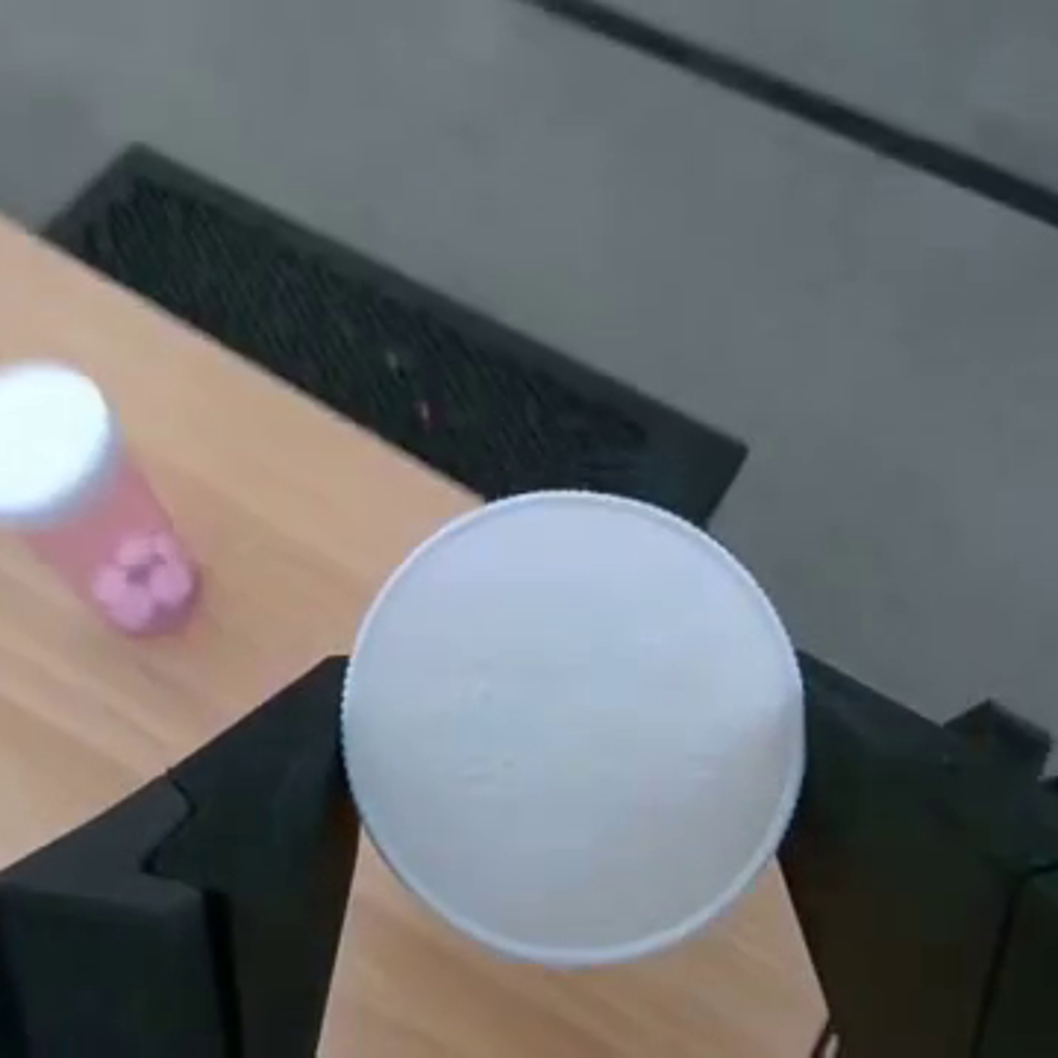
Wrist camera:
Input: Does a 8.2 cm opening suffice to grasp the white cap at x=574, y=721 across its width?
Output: Yep
